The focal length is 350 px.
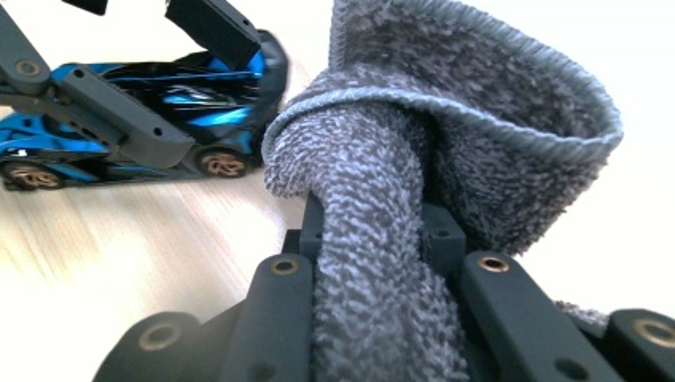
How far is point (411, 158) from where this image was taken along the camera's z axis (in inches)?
3.34

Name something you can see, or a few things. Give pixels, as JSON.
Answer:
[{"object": "grey knitted cloth", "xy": [446, 120]}]

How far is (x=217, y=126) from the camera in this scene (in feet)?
0.48

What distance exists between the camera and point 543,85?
7.4cm

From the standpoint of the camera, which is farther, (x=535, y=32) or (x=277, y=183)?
(x=535, y=32)

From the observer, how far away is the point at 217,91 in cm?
15.7

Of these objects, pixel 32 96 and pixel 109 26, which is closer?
pixel 32 96

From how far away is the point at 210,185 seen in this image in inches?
6.44

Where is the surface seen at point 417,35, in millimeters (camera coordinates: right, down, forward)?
(19, -36, 81)

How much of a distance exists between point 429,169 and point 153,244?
0.398 ft

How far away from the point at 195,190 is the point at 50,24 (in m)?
0.21

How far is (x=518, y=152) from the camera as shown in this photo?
0.245 feet

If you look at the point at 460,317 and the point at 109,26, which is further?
the point at 109,26

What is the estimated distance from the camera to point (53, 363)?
12.5 cm

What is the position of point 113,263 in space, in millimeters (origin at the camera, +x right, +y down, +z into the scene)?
(-94, 31, 145)

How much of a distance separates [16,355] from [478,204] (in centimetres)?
17.0

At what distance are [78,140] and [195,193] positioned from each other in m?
0.05

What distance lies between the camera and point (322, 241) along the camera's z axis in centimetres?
7.2
